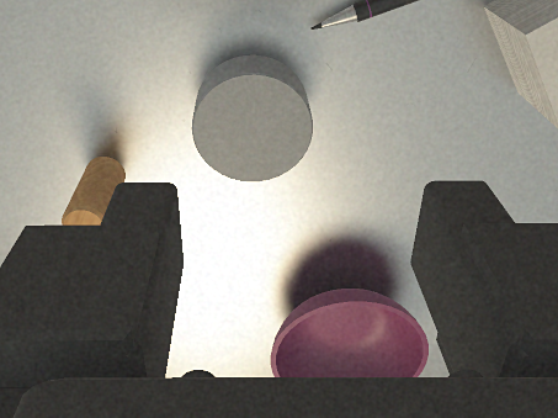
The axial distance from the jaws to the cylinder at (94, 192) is 10.6 centimeters.
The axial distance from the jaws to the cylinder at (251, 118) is 11.6 centimeters.
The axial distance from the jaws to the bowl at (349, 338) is 13.9 centimeters.
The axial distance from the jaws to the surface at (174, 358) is 14.2 centimeters.
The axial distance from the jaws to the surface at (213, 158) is 11.7 centimeters.
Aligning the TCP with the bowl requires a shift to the right.
